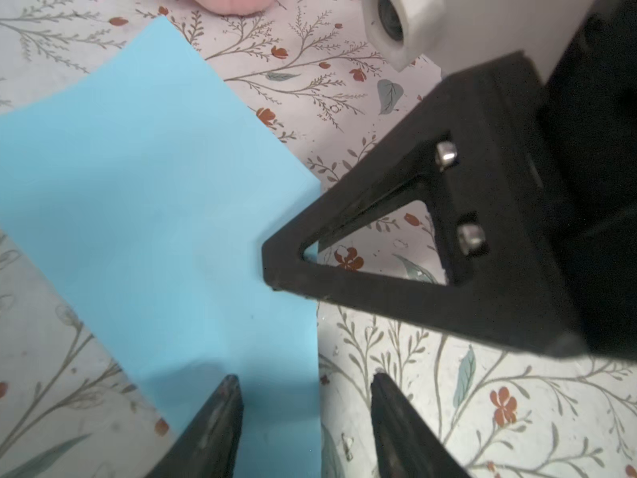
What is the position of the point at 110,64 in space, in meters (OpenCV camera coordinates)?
(-0.113, -0.089, 0.140)

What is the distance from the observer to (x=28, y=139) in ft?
0.391

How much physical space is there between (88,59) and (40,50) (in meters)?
0.023

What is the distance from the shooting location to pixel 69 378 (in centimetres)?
9.5

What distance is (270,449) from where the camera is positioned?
0.334 ft

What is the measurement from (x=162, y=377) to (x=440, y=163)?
11.8cm

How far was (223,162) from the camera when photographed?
0.436 feet

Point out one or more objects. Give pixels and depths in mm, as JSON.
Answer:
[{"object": "blue paper", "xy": [135, 198], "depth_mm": 120}]

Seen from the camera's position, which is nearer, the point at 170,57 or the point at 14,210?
the point at 14,210

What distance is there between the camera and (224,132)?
5.47 inches

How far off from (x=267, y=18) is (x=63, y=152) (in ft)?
0.494

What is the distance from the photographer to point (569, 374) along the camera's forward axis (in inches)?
5.66

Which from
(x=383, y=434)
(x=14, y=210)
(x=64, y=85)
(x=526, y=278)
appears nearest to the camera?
(x=526, y=278)

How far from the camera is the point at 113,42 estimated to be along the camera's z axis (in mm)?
150

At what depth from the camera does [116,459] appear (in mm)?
91

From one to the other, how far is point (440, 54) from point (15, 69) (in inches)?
8.11

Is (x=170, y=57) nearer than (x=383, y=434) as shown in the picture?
No

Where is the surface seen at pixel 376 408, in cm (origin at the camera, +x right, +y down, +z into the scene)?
(1.9, 5.4, 9.2)
